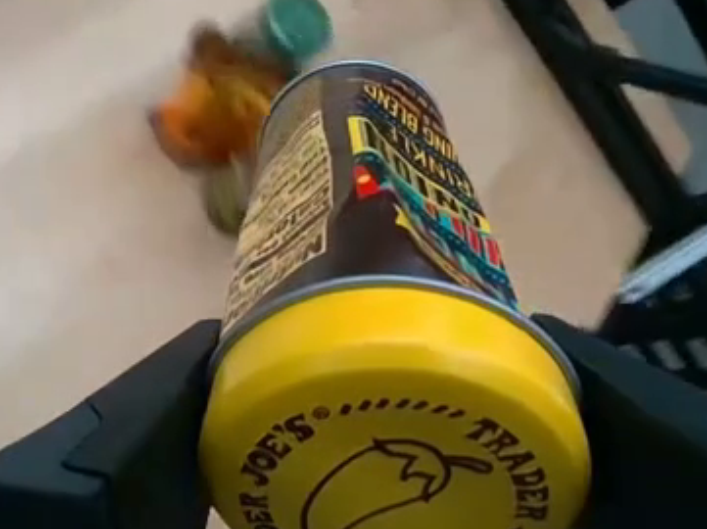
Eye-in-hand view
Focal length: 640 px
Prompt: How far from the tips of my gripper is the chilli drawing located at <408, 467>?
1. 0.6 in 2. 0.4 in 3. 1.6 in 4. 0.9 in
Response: 3. 1.6 in

